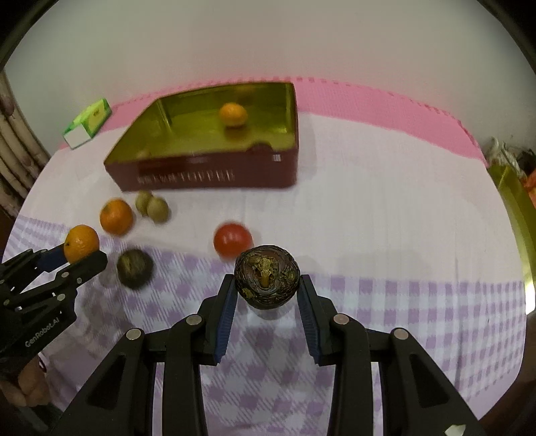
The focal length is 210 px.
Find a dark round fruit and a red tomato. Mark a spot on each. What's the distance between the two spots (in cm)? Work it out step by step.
Dark round fruit: pixel (267, 273), depth ≈ 10.7 cm
Red tomato: pixel (233, 238), depth ≈ 15.3 cm
Offset across the image ≈ 2.9 cm
Depth offset = 15.3 - 10.7 = 4.6 cm
Distance = √(offset across the image² + depth offset²) = √(2.9² + 4.6²) = 5.4 cm
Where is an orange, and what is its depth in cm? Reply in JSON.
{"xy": [116, 214], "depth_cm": 17.2}
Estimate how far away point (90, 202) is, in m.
0.223
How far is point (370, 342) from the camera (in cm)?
6.7
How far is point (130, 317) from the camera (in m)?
0.147
